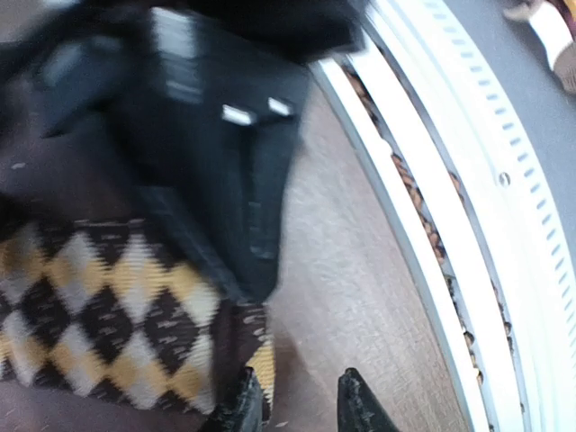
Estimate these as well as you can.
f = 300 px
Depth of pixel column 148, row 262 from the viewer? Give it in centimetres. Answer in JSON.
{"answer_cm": 10.7}

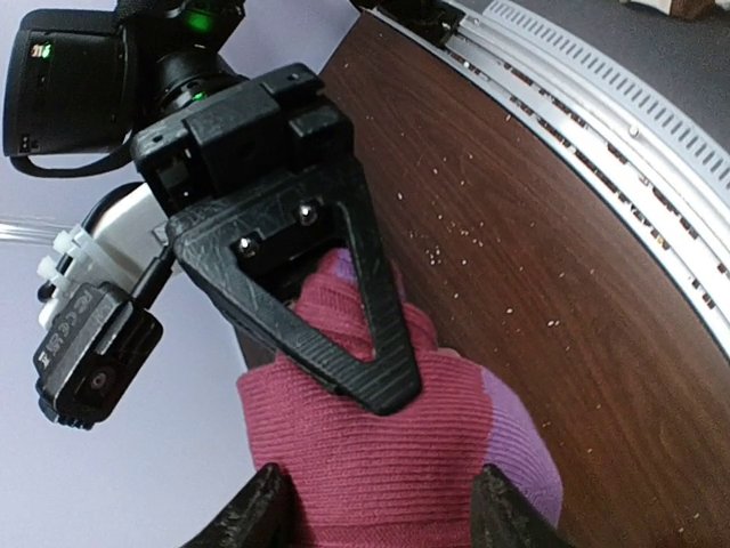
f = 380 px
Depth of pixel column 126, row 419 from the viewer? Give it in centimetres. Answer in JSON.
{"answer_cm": 58.4}

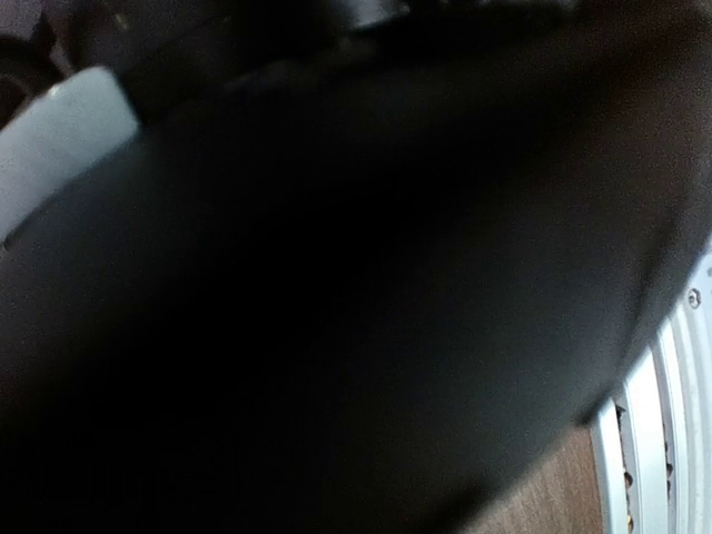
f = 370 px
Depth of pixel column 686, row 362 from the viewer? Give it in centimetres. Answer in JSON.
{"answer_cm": 13.2}

